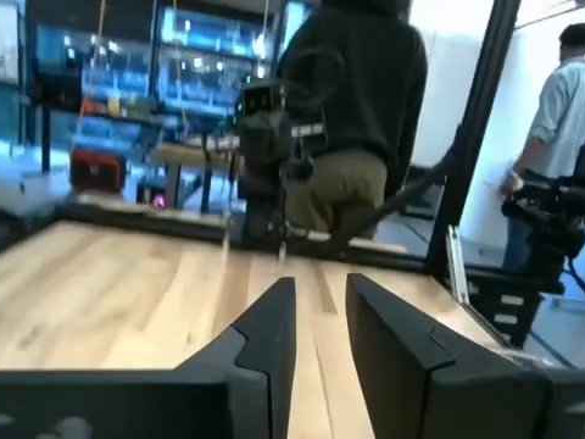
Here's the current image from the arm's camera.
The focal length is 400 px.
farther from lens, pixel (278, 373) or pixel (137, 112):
pixel (137, 112)
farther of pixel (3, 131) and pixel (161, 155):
pixel (3, 131)
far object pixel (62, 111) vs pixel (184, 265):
pixel (62, 111)
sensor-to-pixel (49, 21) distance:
3.6 m
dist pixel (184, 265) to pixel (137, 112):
3.5 m
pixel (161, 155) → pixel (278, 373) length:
2.3 m
